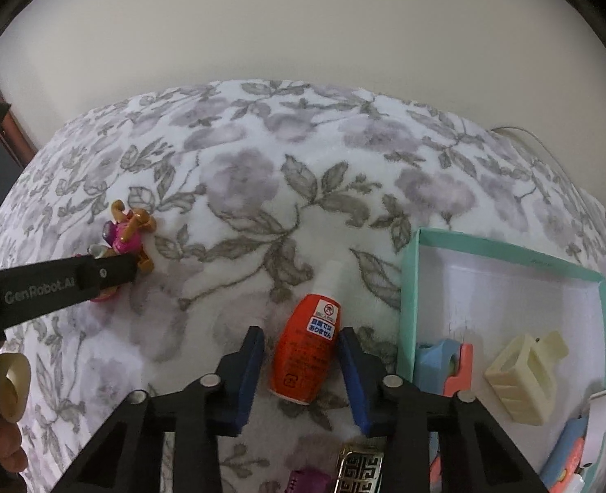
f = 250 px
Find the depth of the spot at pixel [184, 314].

5.3 in

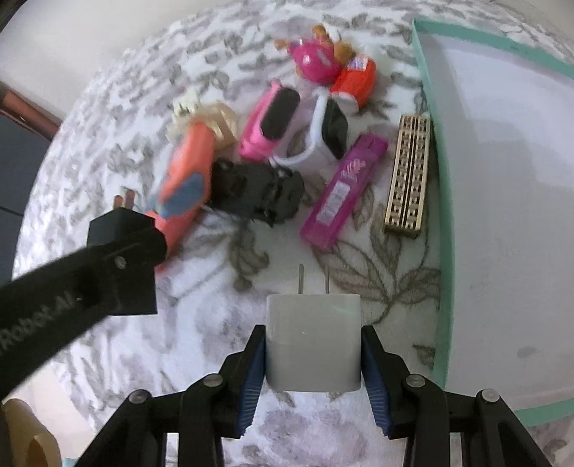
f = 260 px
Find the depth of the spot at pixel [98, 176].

10.5 in

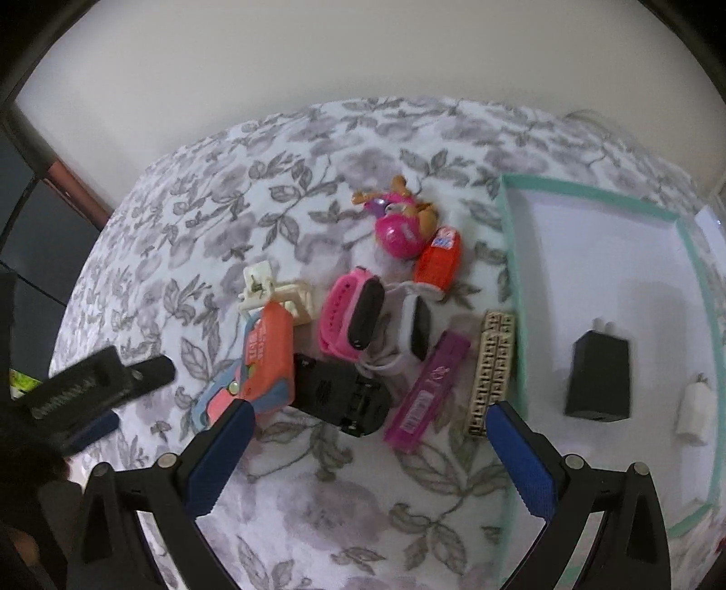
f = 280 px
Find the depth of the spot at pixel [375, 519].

5.7 in

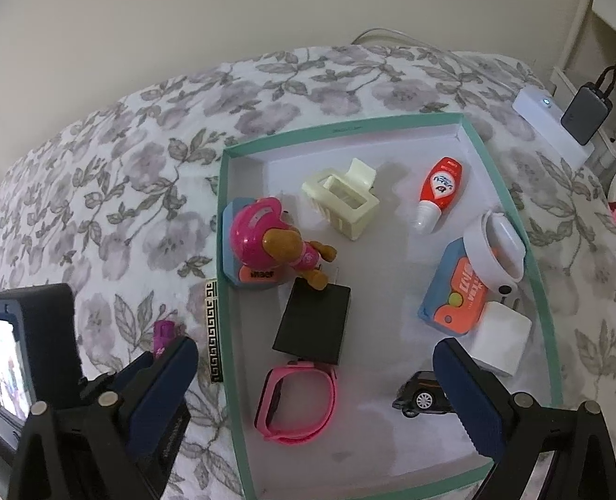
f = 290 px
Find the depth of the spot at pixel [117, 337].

8.7 in

